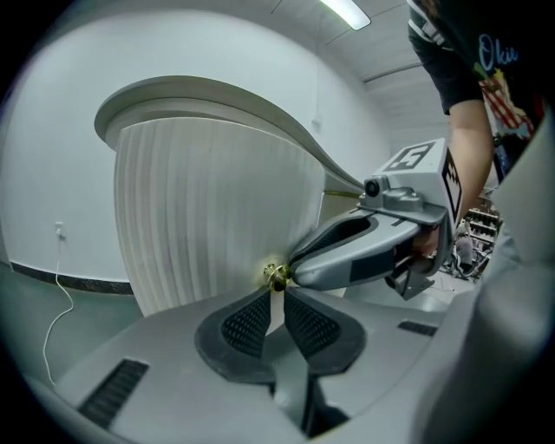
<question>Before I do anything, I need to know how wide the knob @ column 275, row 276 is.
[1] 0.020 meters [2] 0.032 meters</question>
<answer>[1]</answer>
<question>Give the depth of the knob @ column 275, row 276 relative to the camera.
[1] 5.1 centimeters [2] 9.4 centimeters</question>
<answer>[2]</answer>
